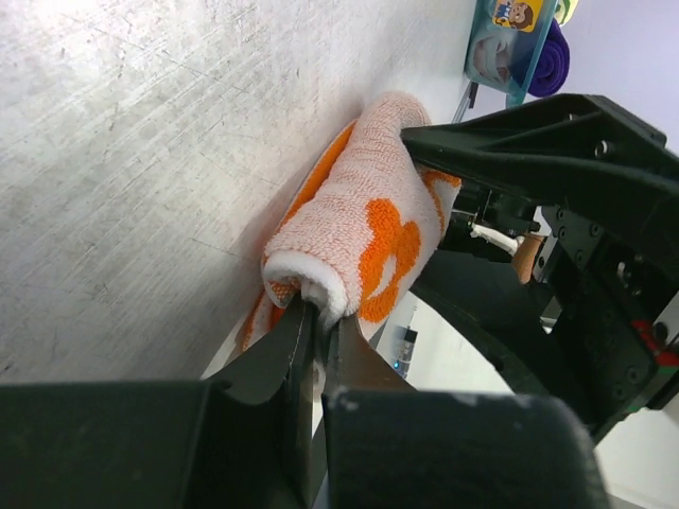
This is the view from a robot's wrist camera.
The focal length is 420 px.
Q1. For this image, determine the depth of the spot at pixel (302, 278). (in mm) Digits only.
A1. 129

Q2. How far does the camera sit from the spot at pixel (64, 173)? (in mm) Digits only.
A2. 68

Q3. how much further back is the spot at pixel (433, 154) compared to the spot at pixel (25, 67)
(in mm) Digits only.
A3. 116

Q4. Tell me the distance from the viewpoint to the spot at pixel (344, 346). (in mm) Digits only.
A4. 97

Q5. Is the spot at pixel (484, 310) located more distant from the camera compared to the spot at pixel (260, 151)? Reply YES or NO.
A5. YES

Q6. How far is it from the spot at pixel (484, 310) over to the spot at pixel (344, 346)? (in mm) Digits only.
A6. 124

